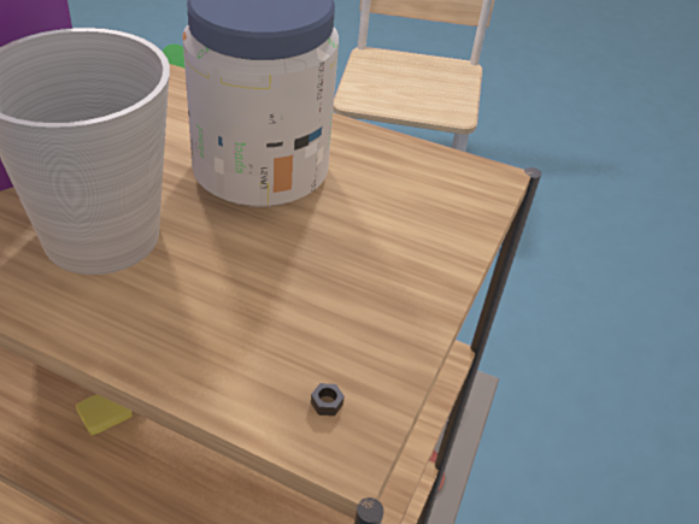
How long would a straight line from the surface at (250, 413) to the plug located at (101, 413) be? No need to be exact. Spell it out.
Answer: two hundred twenty-two millimetres
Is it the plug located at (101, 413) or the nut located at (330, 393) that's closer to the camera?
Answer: the nut
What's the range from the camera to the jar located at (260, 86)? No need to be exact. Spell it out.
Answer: three hundred seventy-three millimetres
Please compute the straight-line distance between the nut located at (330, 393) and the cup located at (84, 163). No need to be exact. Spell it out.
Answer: one hundred fifty millimetres
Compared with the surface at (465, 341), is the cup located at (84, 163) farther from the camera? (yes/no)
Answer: no
